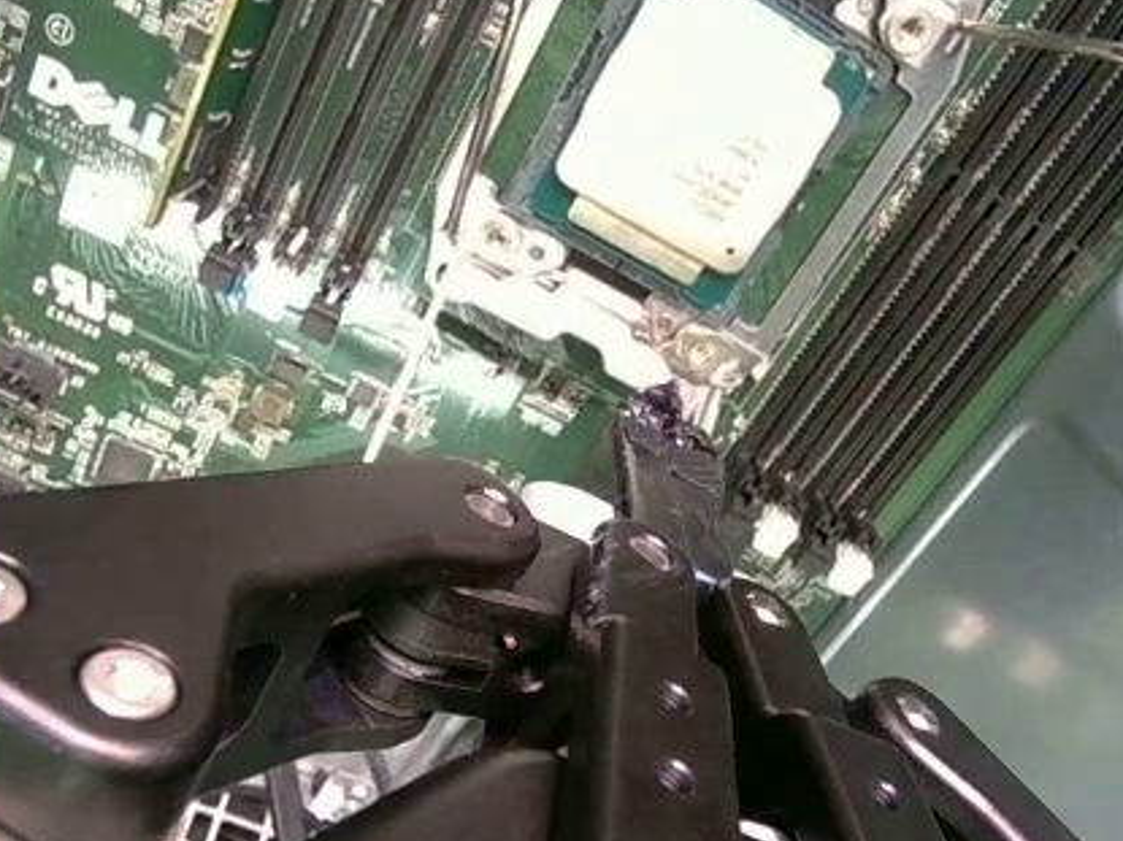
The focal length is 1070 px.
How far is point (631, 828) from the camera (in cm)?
7.6
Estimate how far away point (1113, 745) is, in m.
0.17
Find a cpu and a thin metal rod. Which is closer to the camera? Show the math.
Cpu: pixel (718, 117), depth ≈ 19.5 cm
Thin metal rod: pixel (1110, 50), depth ≈ 15.0 cm
Comparison: 15.0 < 19.5
Closer: thin metal rod
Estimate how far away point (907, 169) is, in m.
0.21
